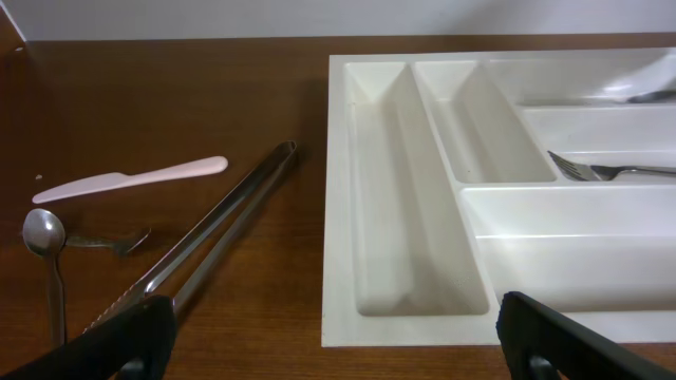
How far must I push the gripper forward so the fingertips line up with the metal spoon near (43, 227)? 155mm.
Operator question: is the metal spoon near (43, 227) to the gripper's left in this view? Yep.
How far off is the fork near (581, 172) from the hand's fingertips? 329mm.
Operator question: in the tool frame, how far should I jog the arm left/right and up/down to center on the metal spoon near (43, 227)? 232mm to the left and 71mm down.
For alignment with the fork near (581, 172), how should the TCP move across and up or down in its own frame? 231mm to the right and 55mm down.
